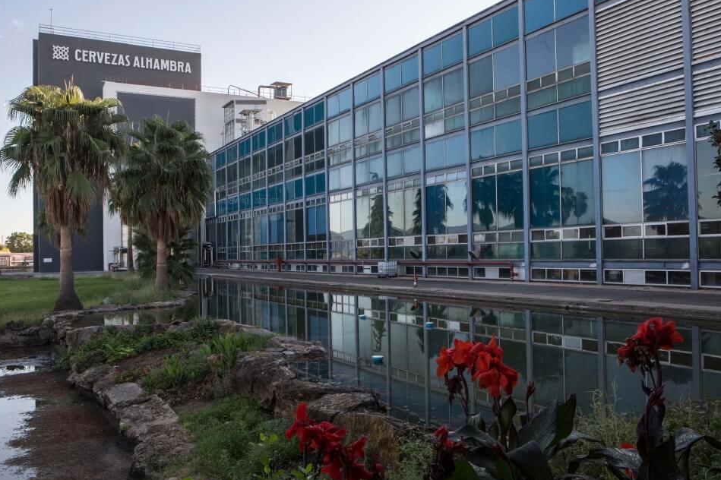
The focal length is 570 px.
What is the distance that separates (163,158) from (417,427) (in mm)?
27052

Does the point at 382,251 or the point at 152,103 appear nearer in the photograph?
the point at 382,251

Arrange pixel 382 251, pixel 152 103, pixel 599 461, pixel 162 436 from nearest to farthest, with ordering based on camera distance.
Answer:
pixel 599 461 < pixel 162 436 < pixel 382 251 < pixel 152 103

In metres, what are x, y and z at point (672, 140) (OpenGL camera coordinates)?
(11.26, 3.60, -20.28)

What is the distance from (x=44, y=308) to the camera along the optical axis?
68.4 ft

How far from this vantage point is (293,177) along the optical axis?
49.1 m

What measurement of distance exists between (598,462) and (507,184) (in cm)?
2436

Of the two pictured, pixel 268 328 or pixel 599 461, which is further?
pixel 268 328

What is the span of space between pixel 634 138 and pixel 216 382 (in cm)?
1898

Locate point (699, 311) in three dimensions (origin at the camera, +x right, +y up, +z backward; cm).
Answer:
(839, -176, -1391)

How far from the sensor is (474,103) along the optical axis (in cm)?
2922

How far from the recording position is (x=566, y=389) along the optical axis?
7.85 meters

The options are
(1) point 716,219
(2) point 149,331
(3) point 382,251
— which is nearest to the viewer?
(2) point 149,331

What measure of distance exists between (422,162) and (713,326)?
21.0m

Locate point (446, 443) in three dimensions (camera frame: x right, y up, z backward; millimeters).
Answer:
(362, -859, -2386)

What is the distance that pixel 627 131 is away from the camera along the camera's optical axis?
857 inches

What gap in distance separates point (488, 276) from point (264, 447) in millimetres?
23935

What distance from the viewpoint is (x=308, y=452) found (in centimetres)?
527

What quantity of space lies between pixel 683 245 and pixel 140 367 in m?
18.2

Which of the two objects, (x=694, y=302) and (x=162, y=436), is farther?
(x=694, y=302)

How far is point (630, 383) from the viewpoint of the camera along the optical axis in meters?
8.09

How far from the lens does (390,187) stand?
3562 centimetres

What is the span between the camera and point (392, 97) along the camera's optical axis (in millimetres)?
35802
